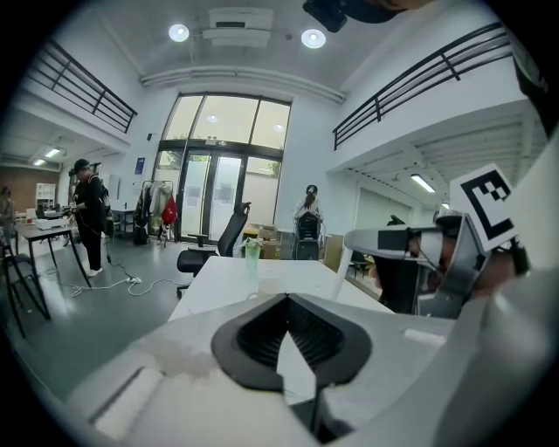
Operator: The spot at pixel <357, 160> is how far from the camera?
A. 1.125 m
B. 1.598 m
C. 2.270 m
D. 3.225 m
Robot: C.
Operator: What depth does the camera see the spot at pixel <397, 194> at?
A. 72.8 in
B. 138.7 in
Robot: B.
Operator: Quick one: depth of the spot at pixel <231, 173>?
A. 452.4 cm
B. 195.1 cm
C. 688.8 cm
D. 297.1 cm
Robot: D.
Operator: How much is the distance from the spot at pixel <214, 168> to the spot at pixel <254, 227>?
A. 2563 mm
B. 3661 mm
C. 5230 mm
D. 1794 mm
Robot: D.
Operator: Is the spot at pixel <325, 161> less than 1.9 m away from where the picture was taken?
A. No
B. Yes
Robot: A.
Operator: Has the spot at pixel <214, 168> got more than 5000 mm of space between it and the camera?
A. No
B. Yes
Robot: A.
